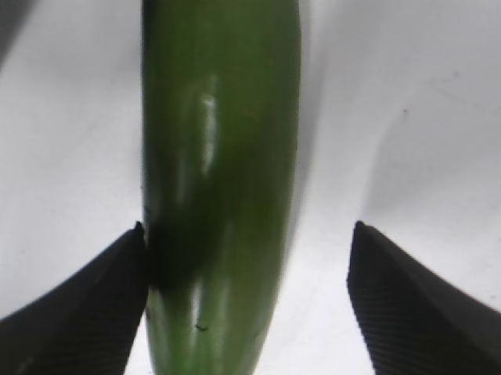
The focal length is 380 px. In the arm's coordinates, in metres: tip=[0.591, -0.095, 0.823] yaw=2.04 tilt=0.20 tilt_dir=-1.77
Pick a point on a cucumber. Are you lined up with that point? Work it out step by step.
Cucumber: pixel (220, 156)
Spot straight below the gripper: (248, 253)
Gap right in the picture: about -0.006 m
Gap up in the picture: about 0.035 m
Picture right, in the arm's axes = (cos(yaw), sin(yaw)) = (cos(2.04), sin(2.04)) = (-0.452, 0.892)
Picture up, in the arm's axes = (-sin(yaw), cos(yaw)) = (-0.892, -0.452)
Move = gap right * picture right + gap up * picture up = -0.006 * (-0.452, 0.892) + 0.035 * (-0.892, -0.452) = (-0.029, -0.021) m
New position = tip + move = (0.591, -0.095) + (-0.029, -0.021) = (0.562, -0.116) m
Length of the move = sqrt((-0.029)^2 + (-0.021)^2) = 0.036 m
Lined up (within 0.02 m)? 0.036 >= 0.02, so no
